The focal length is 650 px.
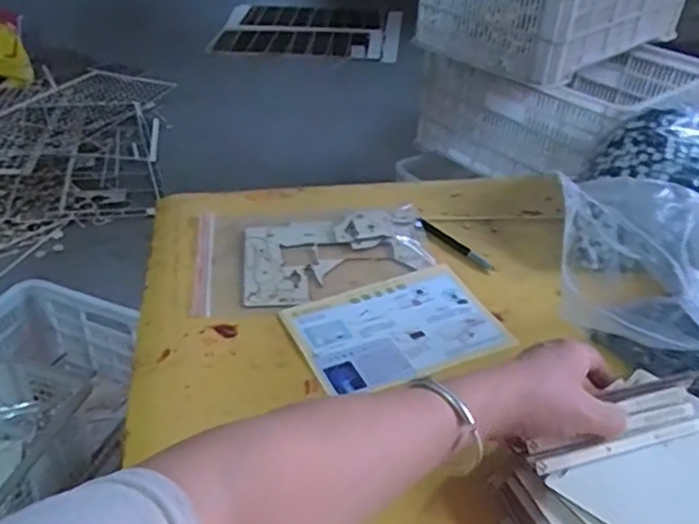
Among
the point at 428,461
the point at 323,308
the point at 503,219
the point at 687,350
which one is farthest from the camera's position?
the point at 503,219

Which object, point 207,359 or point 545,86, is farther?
point 545,86

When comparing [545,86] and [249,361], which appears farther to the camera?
[545,86]

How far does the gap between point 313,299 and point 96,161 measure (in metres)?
2.172

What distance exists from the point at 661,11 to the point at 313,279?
1.429 metres

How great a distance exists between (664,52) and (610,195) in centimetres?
134.0

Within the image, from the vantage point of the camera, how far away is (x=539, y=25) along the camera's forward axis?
146.4 cm

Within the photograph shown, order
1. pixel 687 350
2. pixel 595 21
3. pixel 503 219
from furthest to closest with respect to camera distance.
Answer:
pixel 595 21
pixel 503 219
pixel 687 350

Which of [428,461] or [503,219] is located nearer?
[428,461]

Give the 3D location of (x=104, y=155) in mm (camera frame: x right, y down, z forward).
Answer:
(-1015, -440, 2646)

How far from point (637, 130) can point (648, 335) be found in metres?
0.337

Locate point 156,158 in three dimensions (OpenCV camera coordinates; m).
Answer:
(-0.852, -0.455, 2.826)

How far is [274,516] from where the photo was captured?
0.310 m

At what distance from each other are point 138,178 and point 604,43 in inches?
69.88

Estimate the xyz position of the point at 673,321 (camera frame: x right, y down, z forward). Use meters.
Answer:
(0.292, 0.054, 0.617)

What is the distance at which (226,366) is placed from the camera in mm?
629

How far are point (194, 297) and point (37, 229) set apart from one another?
1748 mm

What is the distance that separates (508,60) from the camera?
1.596 m

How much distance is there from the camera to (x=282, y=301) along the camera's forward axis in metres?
0.715

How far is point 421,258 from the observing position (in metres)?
0.786

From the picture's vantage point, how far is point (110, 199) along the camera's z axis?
2.344m

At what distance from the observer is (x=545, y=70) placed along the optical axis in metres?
1.480

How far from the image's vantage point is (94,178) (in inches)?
96.77
